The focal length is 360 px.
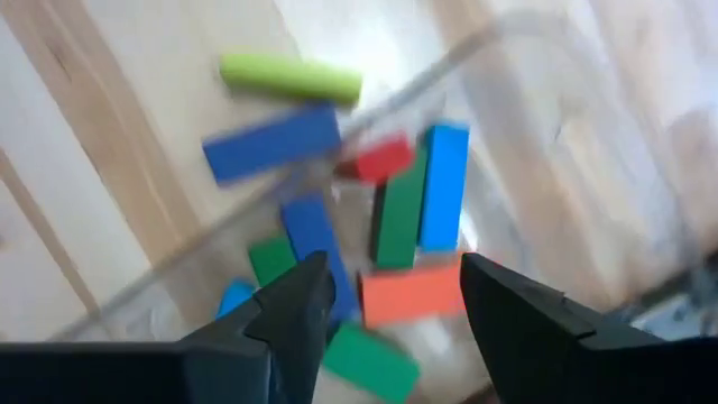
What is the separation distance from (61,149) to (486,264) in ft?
0.764

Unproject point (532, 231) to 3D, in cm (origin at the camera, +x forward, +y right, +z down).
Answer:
(25.7, 11.7, 2.0)

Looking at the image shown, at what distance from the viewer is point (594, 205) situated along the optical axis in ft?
0.863

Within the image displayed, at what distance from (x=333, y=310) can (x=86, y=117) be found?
0.583 feet

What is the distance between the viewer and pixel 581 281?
0.876 ft

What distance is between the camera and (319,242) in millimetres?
212

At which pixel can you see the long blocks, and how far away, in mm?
(445, 184), 223 mm

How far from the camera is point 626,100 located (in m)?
0.260

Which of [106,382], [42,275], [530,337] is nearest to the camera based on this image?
[106,382]

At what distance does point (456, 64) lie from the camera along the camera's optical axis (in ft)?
0.776

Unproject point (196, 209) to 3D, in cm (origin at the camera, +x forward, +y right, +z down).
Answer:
(21.7, -10.1, 0.4)

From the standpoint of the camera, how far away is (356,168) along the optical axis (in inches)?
6.22

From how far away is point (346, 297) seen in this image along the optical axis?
21.8cm

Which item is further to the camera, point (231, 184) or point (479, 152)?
point (479, 152)

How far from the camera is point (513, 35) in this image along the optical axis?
0.792 ft

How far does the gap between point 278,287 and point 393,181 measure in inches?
5.82

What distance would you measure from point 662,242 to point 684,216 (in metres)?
0.027

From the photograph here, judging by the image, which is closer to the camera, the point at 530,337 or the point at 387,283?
the point at 530,337
